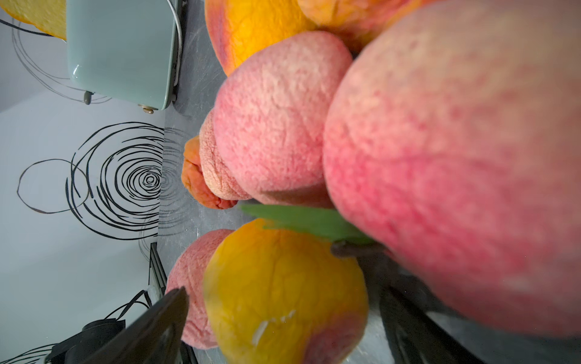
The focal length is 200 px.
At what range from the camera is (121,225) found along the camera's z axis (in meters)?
0.565

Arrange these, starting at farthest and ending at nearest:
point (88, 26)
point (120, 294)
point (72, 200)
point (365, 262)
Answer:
1. point (120, 294)
2. point (72, 200)
3. point (88, 26)
4. point (365, 262)

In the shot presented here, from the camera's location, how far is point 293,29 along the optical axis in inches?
3.75

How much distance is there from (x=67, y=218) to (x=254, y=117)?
27.78 inches

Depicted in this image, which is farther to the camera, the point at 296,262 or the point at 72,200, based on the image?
the point at 72,200

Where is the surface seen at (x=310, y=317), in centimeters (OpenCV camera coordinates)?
(0.7, 4.4, 7.2)

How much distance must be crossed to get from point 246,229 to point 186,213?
1.039 feet

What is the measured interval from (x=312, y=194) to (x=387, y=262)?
5.8 cm

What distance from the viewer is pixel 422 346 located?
0.232ft

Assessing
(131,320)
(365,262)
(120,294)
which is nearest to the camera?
(365,262)

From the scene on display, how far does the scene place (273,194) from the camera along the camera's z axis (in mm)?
73

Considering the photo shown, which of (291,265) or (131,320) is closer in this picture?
(291,265)

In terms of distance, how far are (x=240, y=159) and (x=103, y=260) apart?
731 millimetres

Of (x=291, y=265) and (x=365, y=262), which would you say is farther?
(x=365, y=262)

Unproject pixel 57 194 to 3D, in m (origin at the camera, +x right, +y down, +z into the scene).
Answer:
(-0.567, 0.028, 0.475)

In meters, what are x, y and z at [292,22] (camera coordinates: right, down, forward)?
(0.001, -0.069, 0.094)

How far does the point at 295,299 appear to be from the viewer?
7.2cm

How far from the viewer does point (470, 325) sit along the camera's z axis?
77 millimetres

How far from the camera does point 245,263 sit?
7.7cm

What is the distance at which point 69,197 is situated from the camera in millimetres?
490

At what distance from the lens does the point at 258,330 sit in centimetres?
6.9

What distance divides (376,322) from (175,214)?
0.424 meters
